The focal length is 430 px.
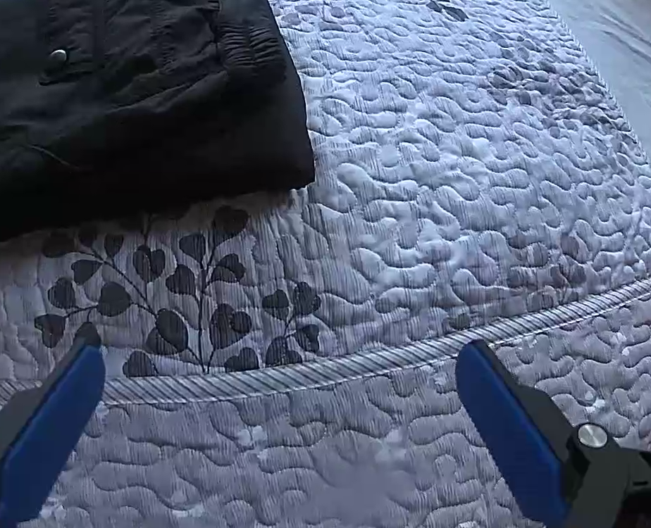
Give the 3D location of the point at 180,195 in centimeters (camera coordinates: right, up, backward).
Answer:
(-9.3, 4.4, -26.5)

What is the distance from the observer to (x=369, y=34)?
0.381 metres

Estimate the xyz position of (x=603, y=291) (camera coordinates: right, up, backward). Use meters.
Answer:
(0.243, -0.028, -0.320)

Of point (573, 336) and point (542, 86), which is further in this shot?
point (542, 86)

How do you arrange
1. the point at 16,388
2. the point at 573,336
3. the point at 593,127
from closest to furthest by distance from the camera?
1. the point at 16,388
2. the point at 573,336
3. the point at 593,127

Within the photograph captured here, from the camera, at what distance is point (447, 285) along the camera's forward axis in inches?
11.71

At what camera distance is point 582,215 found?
1.098ft

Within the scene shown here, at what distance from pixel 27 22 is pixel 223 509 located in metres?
0.364

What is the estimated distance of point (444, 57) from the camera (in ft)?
1.244

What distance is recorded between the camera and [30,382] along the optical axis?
0.746 feet

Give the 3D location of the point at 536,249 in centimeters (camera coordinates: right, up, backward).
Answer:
(16.8, 0.9, -31.5)

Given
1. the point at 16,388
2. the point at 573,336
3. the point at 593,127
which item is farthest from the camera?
the point at 593,127

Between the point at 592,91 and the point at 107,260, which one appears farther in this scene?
the point at 592,91

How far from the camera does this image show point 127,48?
0.234m

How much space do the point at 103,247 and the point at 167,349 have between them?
0.083 metres

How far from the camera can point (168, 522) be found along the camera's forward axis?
0.215m

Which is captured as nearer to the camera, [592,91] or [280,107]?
[280,107]

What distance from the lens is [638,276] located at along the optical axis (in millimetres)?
325

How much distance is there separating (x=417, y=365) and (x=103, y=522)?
227 mm

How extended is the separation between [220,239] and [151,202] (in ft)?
0.171

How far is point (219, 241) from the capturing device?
0.280 m

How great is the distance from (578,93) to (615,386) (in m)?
0.307

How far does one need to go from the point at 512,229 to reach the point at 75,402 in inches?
12.24
